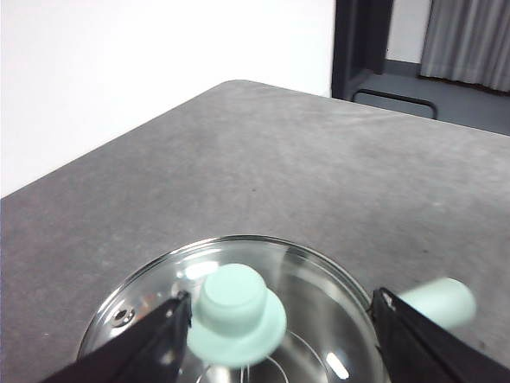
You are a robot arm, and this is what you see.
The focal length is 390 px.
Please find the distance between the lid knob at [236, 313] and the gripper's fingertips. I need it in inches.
approximately 2.2 in
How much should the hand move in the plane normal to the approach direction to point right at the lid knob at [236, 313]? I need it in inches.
left by 0.8 in, down by 1.3 in
